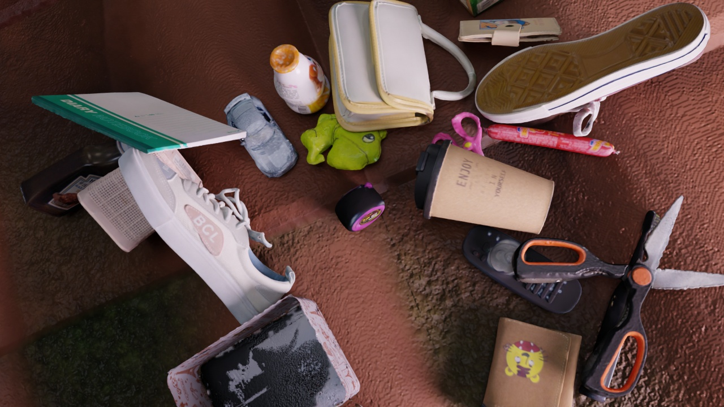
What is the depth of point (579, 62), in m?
0.541
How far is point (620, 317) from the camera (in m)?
0.540
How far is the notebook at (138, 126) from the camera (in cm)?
63.8
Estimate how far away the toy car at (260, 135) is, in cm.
67.5
